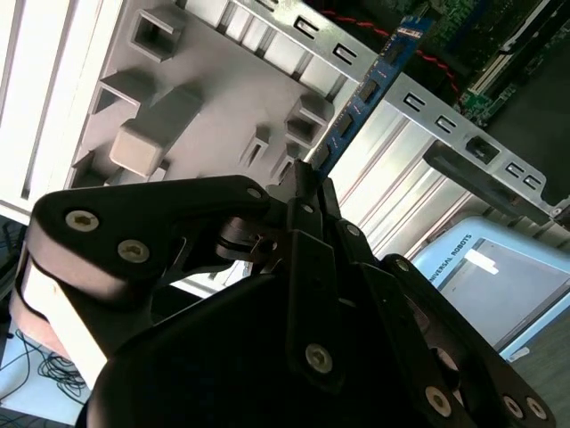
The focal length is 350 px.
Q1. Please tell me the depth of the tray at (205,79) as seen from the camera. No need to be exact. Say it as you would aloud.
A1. three hundred thirty-three millimetres

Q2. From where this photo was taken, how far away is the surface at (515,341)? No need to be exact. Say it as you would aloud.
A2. four hundred ninety-eight millimetres

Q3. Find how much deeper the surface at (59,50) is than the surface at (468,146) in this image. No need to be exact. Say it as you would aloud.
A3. one hundred twenty-nine millimetres

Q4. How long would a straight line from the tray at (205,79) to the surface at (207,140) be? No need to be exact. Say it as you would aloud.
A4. sixty millimetres

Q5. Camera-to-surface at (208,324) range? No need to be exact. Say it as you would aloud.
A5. seventy millimetres

